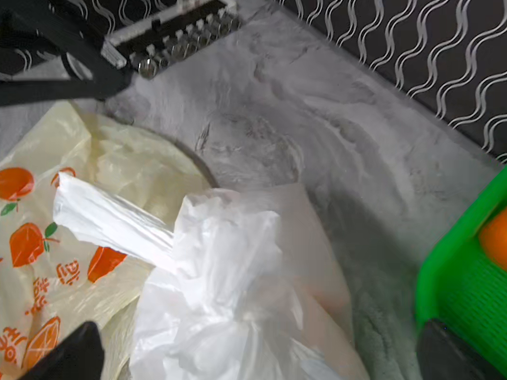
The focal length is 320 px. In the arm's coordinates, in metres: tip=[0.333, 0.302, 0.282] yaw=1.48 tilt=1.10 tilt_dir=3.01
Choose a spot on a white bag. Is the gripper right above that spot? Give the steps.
White bag: at (242, 324)
Spot straight below the gripper: (253, 373)
Error right in the image ≈ -0.007 m
Error up in the image ≈ 0.021 m
Image right, in the arm's axes = (cos(yaw), sin(yaw)) = (cos(1.48), sin(1.48)) = (0.091, 0.996)
Image up, in the arm's axes = (-sin(yaw), cos(yaw)) = (-0.996, 0.091)
Move = error right · image right + error up · image up = -0.007 · (0.091, 0.996) + 0.021 · (-0.996, 0.091) = (-0.022, -0.005) m
Goal = tip + move = (0.333, 0.302) + (-0.022, -0.005) = (0.311, 0.297) m
Distance to move = √((-0.022)² + (-0.005)²) = 0.023 m
Lined up (within 0.02 m)? 0.023 ≥ 0.02, so no
